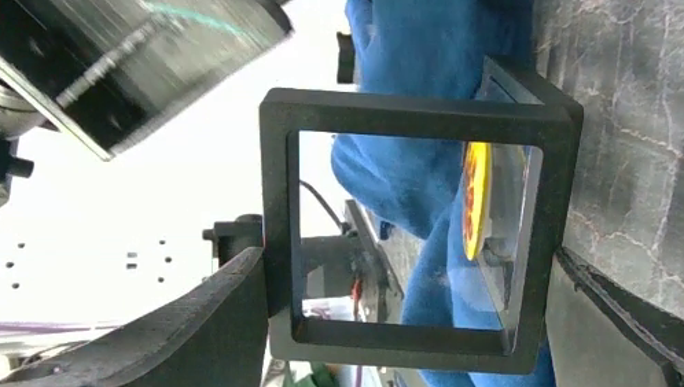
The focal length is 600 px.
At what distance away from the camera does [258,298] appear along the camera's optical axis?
129 mm

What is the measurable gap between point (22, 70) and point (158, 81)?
0.038 m

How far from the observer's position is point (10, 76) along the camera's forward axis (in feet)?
0.616

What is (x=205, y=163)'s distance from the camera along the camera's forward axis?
84.5cm

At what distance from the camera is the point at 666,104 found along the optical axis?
14.3 cm

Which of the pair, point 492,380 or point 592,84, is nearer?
point 592,84

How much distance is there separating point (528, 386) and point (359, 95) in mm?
127

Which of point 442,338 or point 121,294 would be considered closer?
point 442,338

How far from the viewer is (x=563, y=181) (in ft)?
0.425

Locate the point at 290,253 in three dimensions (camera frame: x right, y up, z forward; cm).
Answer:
(-1.1, -1.4, 14.0)

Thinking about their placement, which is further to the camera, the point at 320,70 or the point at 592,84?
the point at 320,70

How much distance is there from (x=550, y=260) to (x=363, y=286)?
0.436 m

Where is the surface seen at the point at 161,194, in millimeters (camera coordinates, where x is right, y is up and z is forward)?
(-243, -1, 850)

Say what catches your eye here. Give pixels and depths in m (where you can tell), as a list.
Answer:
- case (414, 341): 0.153 m
- brooch (477, 202)

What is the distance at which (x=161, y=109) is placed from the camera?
194mm

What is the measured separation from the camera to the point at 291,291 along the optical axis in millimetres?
144

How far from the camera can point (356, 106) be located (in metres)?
0.129
